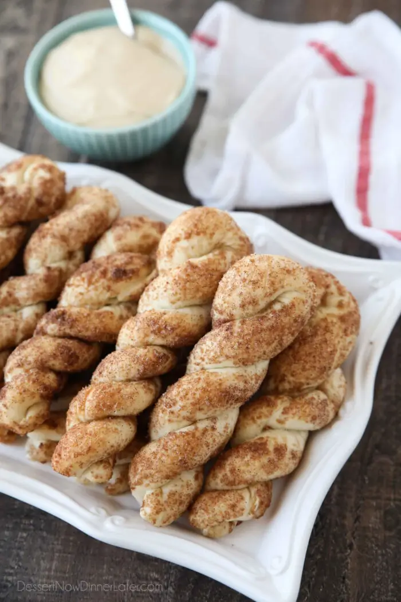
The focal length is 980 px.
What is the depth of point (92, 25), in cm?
65.7
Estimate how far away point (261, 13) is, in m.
0.728
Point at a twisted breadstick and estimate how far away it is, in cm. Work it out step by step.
Position in the image: (150, 341)
Edge pixels: (71, 474), (223, 212)
Size in pixels = sqrt((223 - 71)^2 + (474 - 212)^2) = 303 px
True size ≈ 15.1 cm
Distance = focal length * true size / size in pixels = 980 * 15.1 / 303 = 48.8 cm
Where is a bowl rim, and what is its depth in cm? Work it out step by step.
Position in the image: (77, 22)
Edge pixels: (24, 78), (195, 63)
Size in pixels = sqrt((195 - 24)^2 + (78 - 63)^2) = 172 px
True size ≈ 11.0 cm
Distance = focal length * true size / size in pixels = 980 * 11.0 / 172 = 62.7 cm
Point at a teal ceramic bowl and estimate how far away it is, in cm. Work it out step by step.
Position in the image: (126, 134)
Edge pixels: (24, 71), (188, 112)
Size in pixels = sqrt((188 - 24)^2 + (112 - 71)^2) = 169 px
True size ≈ 10.8 cm
Distance = focal length * true size / size in pixels = 980 * 10.8 / 169 = 62.6 cm
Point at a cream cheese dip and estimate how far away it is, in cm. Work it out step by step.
Position in the image: (110, 77)
Edge pixels: (39, 84), (183, 70)
Size in pixels = sqrt((183 - 39)^2 + (84 - 70)^2) = 145 px
True size ≈ 9.3 cm
Distance = focal length * true size / size in pixels = 980 * 9.3 / 145 = 62.9 cm
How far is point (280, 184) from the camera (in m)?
0.630
